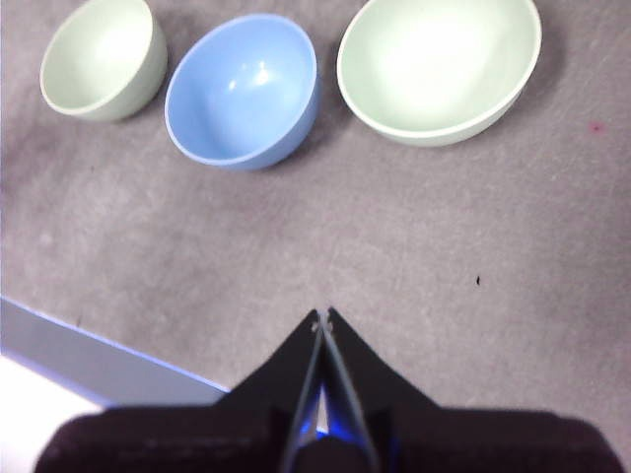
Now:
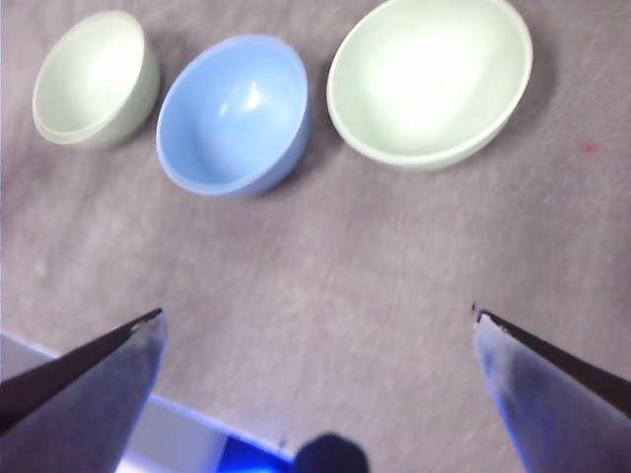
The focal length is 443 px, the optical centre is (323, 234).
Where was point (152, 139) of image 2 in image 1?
[159, 113]
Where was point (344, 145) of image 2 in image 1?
[352, 121]
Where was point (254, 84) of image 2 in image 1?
[263, 61]
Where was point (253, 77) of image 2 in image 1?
[262, 54]
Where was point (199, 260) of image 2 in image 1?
[205, 233]
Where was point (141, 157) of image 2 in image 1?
[148, 131]
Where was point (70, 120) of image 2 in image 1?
[77, 96]
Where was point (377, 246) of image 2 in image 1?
[383, 221]
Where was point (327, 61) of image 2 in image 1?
[335, 41]
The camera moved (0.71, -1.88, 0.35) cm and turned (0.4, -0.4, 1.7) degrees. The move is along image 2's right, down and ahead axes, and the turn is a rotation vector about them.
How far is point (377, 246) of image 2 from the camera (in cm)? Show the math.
Match in image 1: (383, 221)
Lens distortion: small
Without the rotation = (383, 221) rotated by (-0.4, 0.4, -1.7) degrees = (386, 222)
Shift in y = 222 - 246 = -24 px
Pixels from centre = 222 - 234 = -12 px
Depth = (focal length · move down - pixels from centre · move ahead) / shift = (443 · (-1.88) - (-12) · 0.35) / (-24) = (-832.84 - (-4.2)) / (-24) = -828.64 / (-24) = 34.5 cm
